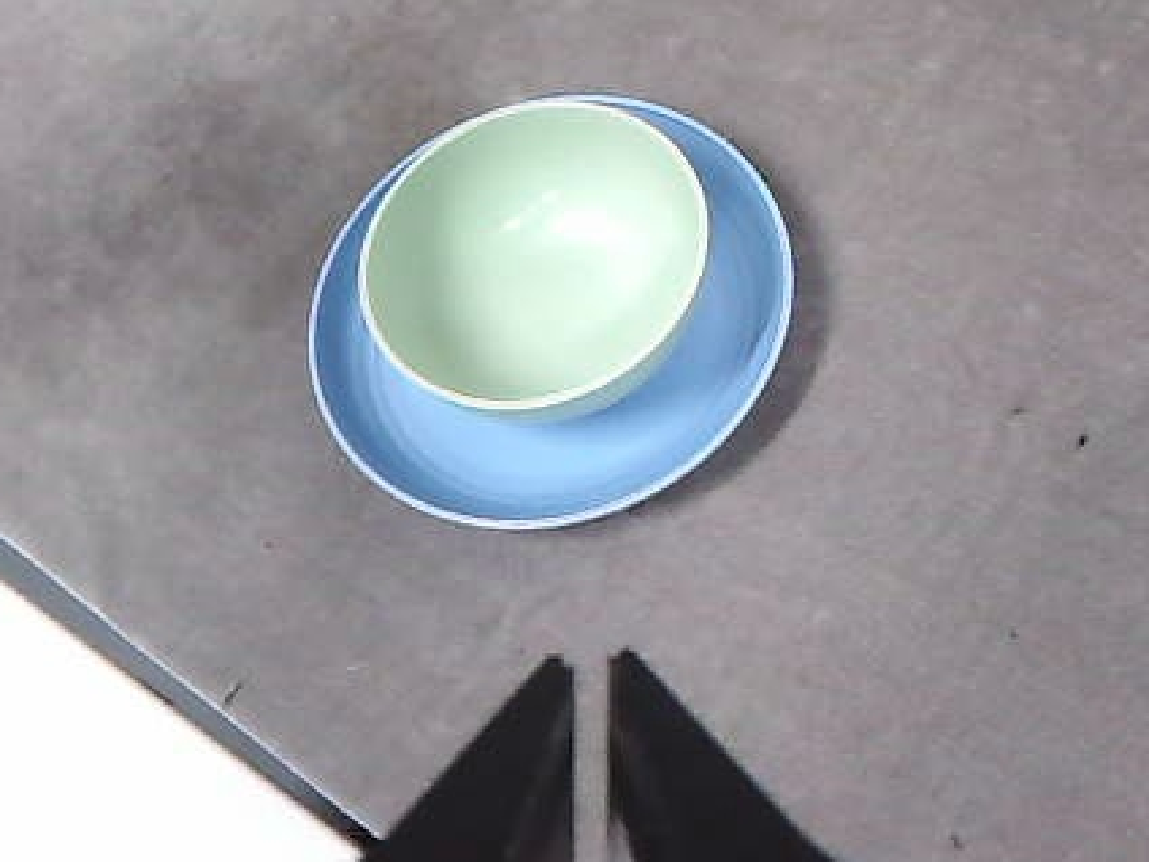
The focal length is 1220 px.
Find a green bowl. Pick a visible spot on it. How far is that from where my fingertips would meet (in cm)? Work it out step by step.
Where the fingertips would meet: pixel (595, 696), depth ≈ 12.3 cm
Green bowl: pixel (537, 250), depth ≈ 51.4 cm
Ahead = object depth - fingertip depth = 51.4 - 12.3 = 39.1 cm
Right of the fingertips ≈ -2.1 cm
Down from the fingertips ≈ -9.4 cm
Straight-line distance = sqrt(ahead^2 + right^2 + down^2) = sqrt(39.1^2 + (-2.1)^2 + (-9.4)^2) = 40.3 cm
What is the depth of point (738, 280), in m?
0.49
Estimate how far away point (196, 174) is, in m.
0.59
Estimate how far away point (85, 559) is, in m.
0.51
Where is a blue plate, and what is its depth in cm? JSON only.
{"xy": [470, 467], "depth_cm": 48.4}
